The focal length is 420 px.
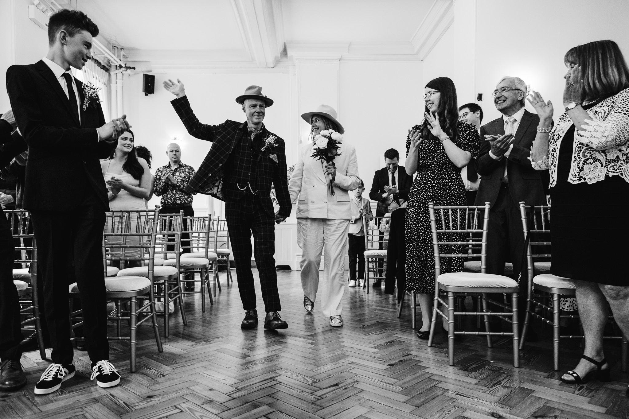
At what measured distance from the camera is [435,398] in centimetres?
192

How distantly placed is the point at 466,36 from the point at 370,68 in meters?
3.15

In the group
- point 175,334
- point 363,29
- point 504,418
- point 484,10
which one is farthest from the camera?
point 363,29

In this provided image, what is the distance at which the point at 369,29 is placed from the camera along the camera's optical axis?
746cm

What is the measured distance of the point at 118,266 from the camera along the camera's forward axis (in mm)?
3820

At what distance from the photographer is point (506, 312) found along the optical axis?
2551mm

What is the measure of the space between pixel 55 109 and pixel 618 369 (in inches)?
129

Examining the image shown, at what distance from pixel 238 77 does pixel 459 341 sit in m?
7.15

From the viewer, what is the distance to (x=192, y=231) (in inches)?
163

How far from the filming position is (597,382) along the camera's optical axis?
2.10m

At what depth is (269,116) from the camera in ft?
27.6

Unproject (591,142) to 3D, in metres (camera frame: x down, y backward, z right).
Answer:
(-0.31, -1.94, 1.30)

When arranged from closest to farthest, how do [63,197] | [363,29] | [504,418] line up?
[504,418]
[63,197]
[363,29]

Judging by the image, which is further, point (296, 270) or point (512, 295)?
point (296, 270)

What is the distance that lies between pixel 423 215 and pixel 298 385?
4.82ft

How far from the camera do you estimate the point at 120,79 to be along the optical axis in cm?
828

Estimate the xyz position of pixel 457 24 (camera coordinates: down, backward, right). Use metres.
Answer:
(-2.46, -5.53, 1.90)

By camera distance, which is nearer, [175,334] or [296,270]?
[175,334]

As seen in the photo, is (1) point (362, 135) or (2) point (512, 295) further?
(1) point (362, 135)

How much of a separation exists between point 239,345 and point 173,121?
21.9ft

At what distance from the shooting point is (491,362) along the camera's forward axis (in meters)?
2.43

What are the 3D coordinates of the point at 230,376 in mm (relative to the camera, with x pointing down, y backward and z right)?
(901, -2238, -453)

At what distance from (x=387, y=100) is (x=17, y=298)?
23.5 feet
